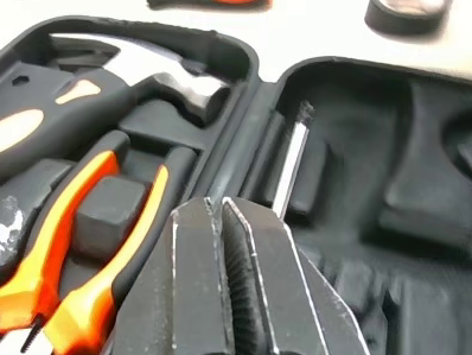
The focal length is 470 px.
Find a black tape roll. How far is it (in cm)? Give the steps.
Position in the image: (408, 4)
Edges: (368, 3), (447, 11)
Apparent span = √((447 − 368)² + (11 − 3)²) = 79 px
True span ≈ 4.9 cm
Distance = focal length × true span / apparent span = 470 × 4.9 / 79 = 29.2 cm
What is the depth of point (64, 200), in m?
0.195
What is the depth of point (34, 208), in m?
0.196
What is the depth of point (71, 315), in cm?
16.2
